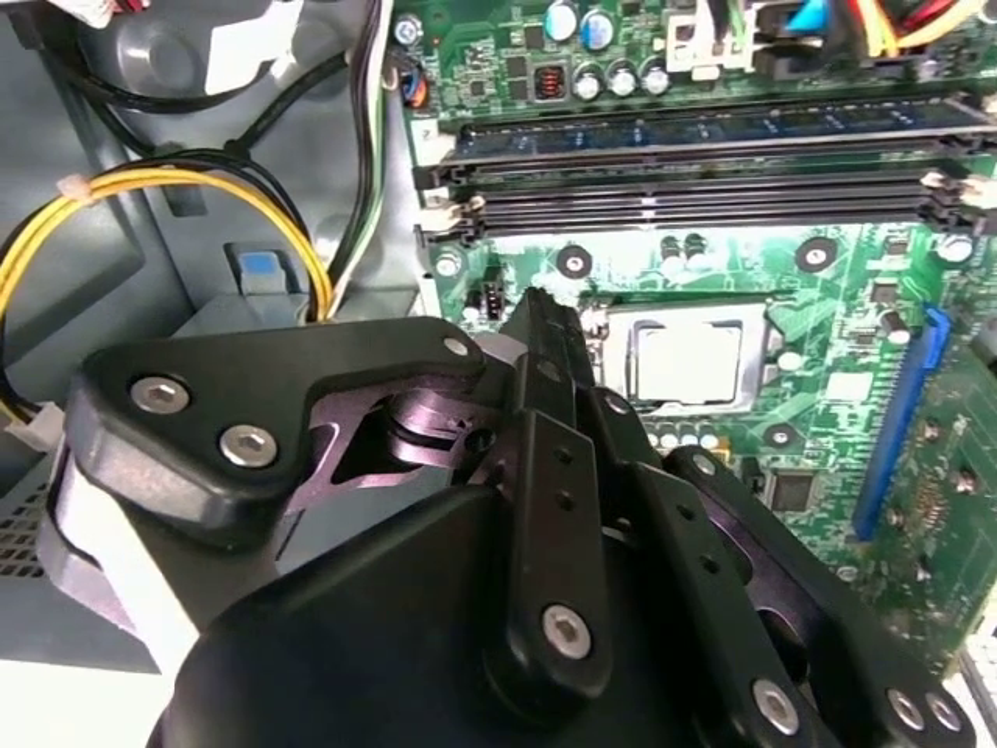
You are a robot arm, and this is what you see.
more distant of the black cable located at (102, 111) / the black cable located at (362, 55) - the black cable located at (102, 111)
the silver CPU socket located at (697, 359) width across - 57 mm
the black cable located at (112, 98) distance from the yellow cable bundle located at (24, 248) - 42 mm
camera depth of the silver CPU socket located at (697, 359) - 215 mm
